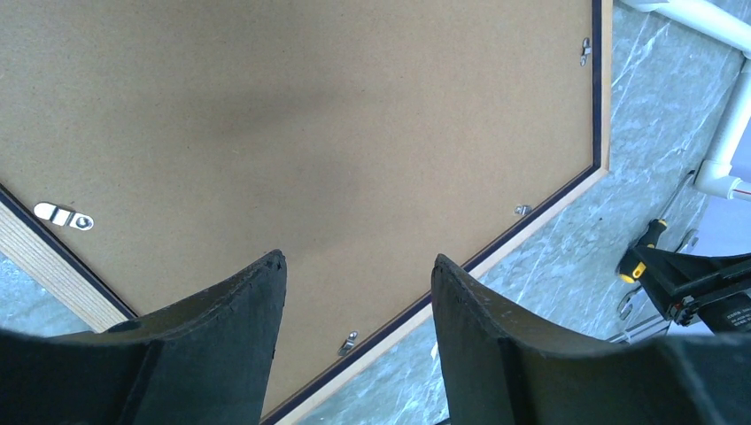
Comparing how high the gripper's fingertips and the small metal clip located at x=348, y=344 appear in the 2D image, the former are higher.
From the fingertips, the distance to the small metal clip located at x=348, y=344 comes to 0.182 metres.
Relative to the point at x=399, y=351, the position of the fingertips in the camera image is higher.
